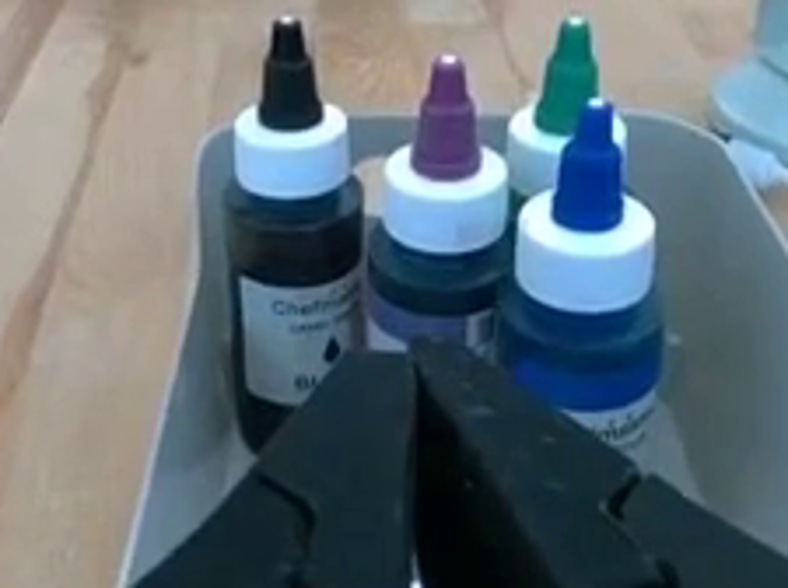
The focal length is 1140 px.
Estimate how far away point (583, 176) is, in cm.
22.1
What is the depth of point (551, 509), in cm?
7.0
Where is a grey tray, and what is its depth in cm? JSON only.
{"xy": [786, 449], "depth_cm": 24.4}
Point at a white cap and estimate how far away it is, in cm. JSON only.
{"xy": [295, 162], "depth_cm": 26.5}
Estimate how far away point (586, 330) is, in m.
0.226
